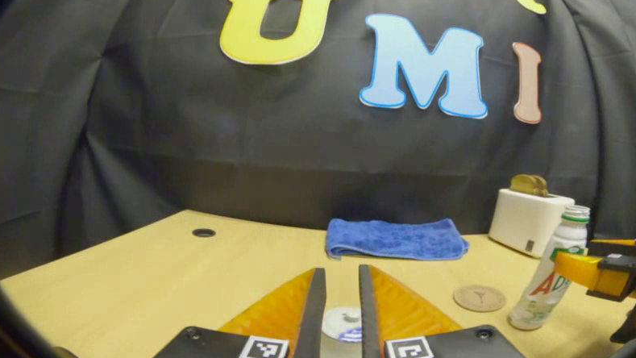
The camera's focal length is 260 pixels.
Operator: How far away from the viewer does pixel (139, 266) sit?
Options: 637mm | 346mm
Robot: 346mm
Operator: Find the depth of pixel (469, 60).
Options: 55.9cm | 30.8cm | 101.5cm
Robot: 55.9cm
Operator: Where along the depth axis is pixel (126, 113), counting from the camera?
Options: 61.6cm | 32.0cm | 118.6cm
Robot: 61.6cm
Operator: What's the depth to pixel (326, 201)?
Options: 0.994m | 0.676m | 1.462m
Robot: 0.676m
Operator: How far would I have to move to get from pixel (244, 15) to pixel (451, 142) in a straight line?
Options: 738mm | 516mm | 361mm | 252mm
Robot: 738mm
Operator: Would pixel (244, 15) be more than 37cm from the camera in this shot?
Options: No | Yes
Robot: Yes
